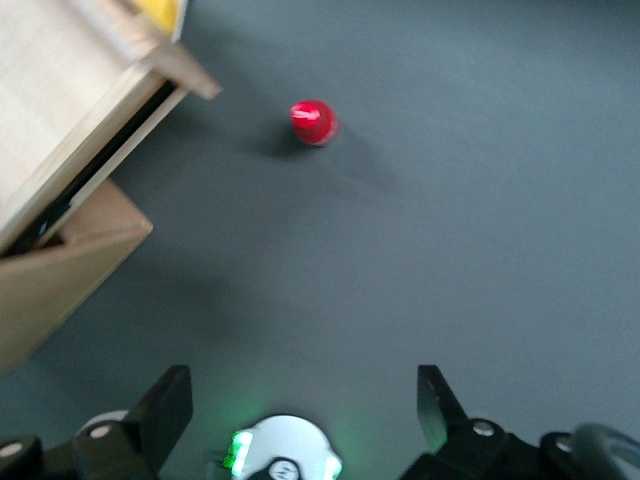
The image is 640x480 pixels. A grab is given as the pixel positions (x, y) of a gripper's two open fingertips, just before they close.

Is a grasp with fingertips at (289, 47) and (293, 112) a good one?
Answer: No

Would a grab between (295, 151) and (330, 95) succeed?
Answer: Yes

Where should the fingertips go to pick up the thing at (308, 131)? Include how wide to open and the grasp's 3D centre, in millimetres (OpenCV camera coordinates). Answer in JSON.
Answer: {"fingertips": [[289, 137], [330, 111]], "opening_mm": 53, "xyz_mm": [-16, -126, 419]}

